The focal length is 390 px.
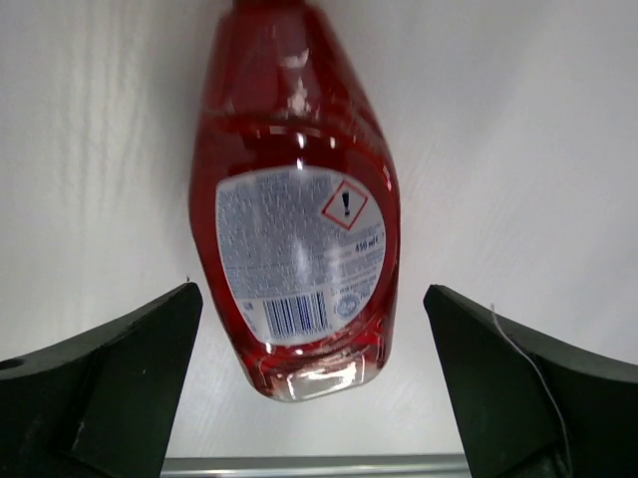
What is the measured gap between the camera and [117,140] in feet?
0.54

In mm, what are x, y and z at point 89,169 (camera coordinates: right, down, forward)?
(-102, -32, 169)

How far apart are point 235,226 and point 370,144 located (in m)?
0.06

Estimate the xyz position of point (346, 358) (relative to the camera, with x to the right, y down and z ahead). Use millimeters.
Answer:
(13, 57, 191)

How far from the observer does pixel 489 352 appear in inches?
3.80

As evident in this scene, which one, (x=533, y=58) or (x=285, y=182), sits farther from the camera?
(x=533, y=58)

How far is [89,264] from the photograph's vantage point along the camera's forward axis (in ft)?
0.63

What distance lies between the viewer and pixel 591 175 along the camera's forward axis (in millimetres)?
239

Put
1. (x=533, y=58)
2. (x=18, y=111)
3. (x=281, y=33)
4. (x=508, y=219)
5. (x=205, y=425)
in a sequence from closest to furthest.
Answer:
(x=281, y=33) < (x=18, y=111) < (x=533, y=58) < (x=508, y=219) < (x=205, y=425)

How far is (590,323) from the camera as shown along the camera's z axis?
0.32 meters

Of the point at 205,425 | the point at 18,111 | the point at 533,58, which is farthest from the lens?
the point at 205,425

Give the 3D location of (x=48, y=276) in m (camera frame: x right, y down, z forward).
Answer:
(-0.134, 0.017, 0.190)

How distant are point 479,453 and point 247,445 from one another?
24.0 cm

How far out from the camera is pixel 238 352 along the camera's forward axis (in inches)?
7.42

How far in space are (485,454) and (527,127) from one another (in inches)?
6.95

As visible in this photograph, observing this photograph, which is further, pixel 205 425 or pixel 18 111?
pixel 205 425

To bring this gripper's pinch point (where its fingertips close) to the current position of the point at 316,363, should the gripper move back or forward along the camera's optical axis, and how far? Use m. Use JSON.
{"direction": "forward", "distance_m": 0.038}

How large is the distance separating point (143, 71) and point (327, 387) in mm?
165

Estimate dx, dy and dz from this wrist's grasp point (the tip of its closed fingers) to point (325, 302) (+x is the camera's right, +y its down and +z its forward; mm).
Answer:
(4, 7, 25)

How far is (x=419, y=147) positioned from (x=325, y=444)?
0.827ft

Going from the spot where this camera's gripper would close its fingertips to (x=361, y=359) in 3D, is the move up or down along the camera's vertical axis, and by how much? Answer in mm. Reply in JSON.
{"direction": "down", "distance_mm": 40}

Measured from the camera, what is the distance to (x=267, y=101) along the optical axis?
131 millimetres

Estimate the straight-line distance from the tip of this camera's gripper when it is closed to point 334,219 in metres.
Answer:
0.03

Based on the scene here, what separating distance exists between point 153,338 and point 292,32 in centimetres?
10.5

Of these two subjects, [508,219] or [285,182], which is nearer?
[285,182]

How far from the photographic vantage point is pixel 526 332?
95mm

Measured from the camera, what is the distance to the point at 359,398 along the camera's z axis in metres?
0.30
